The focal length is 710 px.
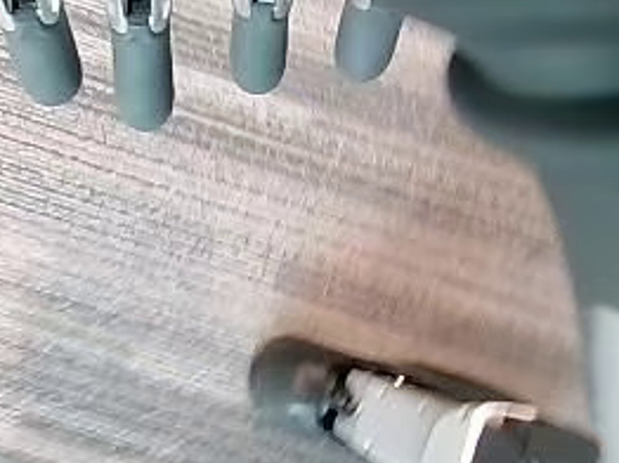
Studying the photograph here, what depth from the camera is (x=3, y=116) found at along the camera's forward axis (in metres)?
0.460

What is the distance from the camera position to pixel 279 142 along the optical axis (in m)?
0.494

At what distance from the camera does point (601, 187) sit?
5.5 centimetres

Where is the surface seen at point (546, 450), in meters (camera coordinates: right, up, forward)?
(0.083, -0.078, 0.274)

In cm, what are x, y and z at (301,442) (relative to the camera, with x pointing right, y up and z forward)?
(-0.7, -14.1, 48.4)

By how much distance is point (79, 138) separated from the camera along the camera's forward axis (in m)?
0.469

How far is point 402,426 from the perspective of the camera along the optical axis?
0.399 meters

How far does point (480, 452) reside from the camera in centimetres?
30.0

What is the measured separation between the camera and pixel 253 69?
0.574 feet

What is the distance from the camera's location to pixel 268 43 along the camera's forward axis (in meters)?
0.163

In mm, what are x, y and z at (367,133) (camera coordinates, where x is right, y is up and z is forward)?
(38, 69, 506)

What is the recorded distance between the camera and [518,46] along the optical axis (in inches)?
1.95
